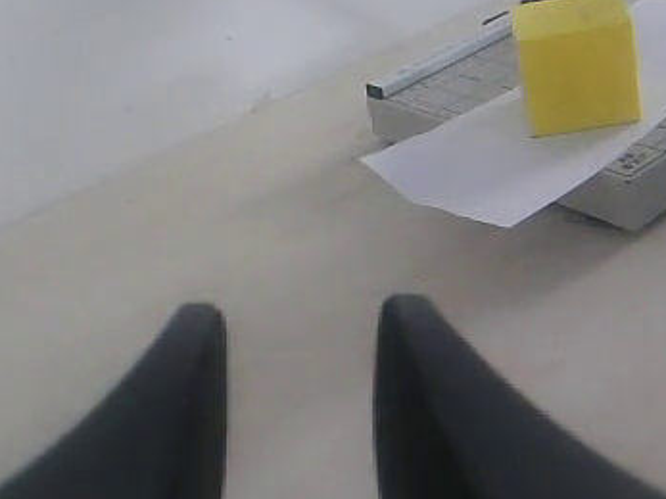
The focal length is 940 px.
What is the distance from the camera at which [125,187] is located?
2.339ft

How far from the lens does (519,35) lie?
1.704ft

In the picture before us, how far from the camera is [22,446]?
1.577ft

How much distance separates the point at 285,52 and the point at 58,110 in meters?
0.20

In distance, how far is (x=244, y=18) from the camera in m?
0.74

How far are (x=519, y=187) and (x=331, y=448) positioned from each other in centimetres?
17.3

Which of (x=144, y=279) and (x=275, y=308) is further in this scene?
(x=144, y=279)

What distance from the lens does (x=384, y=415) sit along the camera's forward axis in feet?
0.38

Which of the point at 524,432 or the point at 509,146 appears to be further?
the point at 509,146

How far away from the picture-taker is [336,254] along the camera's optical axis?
55.9cm

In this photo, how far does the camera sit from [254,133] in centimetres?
74.0

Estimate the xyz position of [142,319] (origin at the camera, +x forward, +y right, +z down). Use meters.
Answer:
(0.550, -0.110, 0.040)

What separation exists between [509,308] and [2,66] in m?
0.40

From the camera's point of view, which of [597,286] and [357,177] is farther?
[357,177]

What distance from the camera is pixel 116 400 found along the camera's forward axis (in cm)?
9.0

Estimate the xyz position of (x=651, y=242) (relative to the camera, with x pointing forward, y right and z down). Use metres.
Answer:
(0.499, 0.164, -0.004)

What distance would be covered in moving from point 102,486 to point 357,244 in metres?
0.49

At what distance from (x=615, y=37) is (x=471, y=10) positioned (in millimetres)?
363

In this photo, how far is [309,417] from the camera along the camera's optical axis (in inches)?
17.63

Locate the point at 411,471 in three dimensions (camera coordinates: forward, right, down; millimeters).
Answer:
(101, 8, 23)

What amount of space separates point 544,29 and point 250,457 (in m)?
0.28

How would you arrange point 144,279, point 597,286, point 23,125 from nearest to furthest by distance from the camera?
1. point 597,286
2. point 144,279
3. point 23,125

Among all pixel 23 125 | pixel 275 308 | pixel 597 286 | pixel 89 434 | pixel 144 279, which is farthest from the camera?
pixel 23 125
